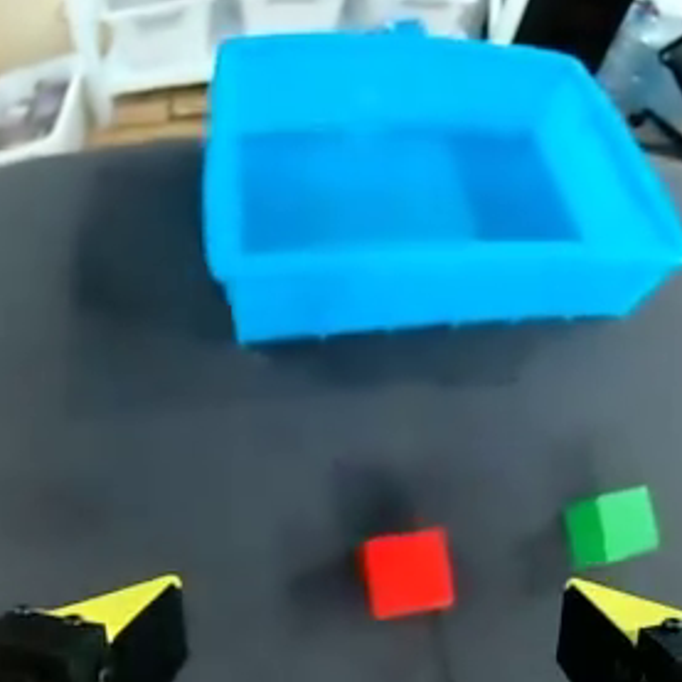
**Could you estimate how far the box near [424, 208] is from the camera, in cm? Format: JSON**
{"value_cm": 29.0}

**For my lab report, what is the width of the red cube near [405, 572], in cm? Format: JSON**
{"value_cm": 3.4}

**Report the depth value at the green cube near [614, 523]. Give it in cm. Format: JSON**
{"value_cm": 20.8}

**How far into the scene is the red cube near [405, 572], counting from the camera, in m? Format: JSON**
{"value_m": 0.188}

